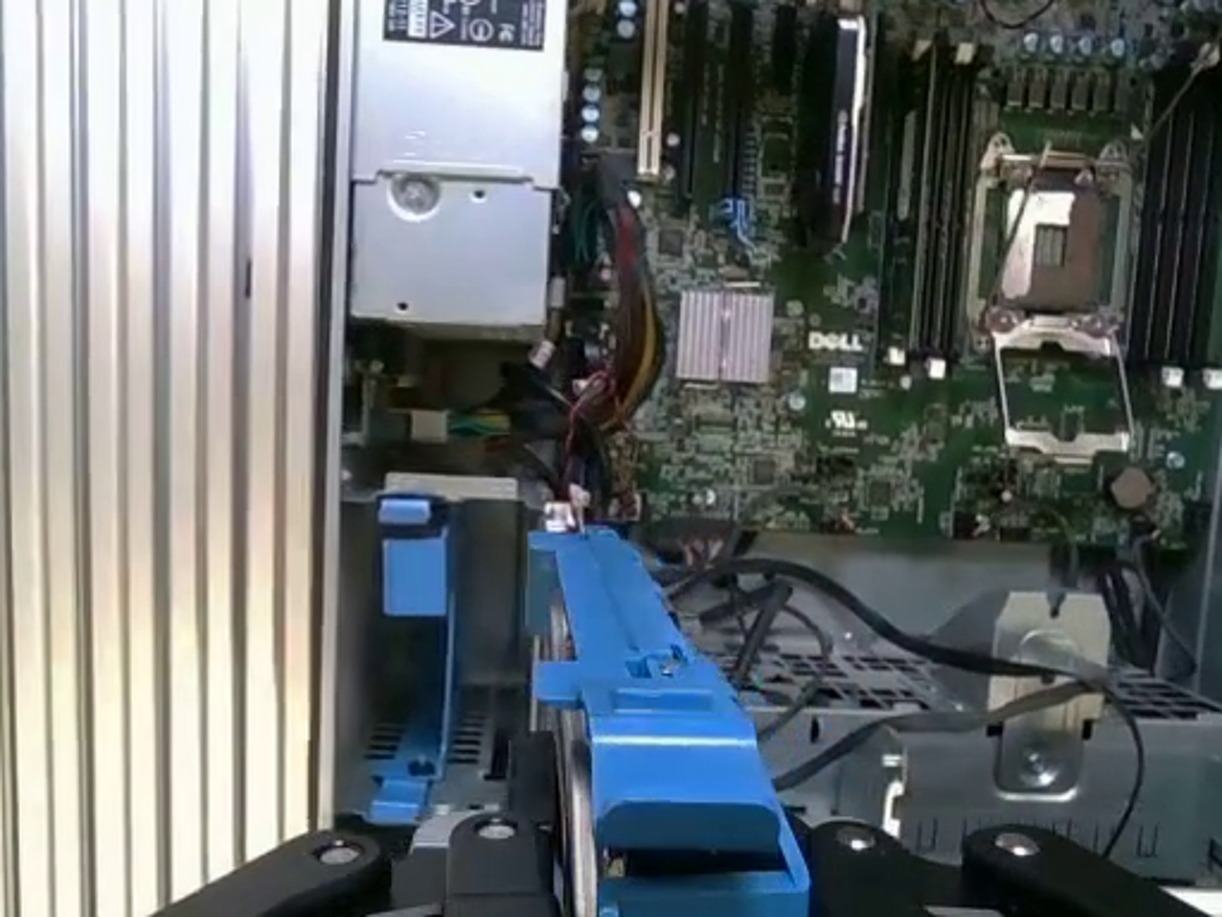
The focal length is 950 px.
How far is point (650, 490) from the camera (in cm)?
46.7
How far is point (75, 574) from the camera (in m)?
0.49
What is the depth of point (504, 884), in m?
0.10
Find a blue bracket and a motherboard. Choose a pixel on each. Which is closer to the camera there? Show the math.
Blue bracket: pixel (416, 521), depth ≈ 31.8 cm
Motherboard: pixel (924, 149), depth ≈ 44.9 cm
Compare the depths: 31.8 < 44.9
Answer: blue bracket
